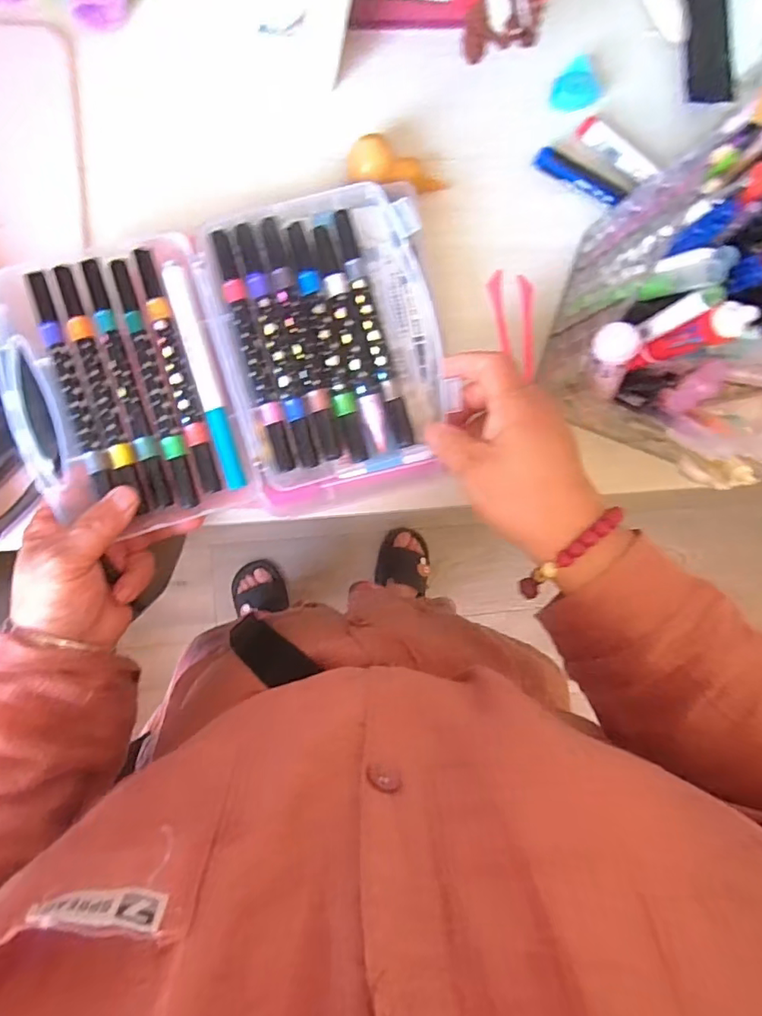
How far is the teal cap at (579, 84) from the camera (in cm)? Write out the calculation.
Edges: (577, 56), (576, 112)
Physical span: about 3.8 cm
Span in pixels = sqrt((577 - 576)^2 + (112 - 56)^2) = 56 px
Focal length: about 550 px
Distance from the camera = focal length * physical span / span in pixels = 550 * 3.8 / 56 = 37.3 cm
